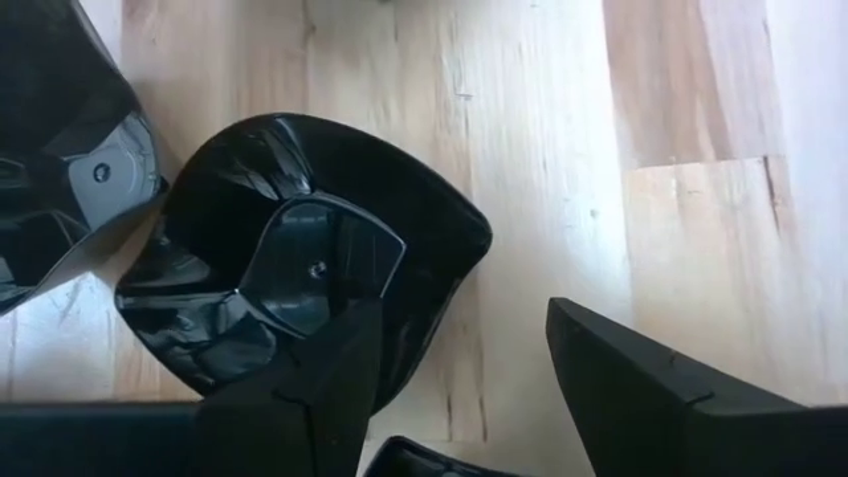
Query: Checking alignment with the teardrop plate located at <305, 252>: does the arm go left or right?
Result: Left.
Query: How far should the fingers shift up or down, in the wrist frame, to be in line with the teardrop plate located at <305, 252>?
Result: Up: 1.3 cm.
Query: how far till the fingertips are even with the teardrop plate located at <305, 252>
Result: 0.8 cm.
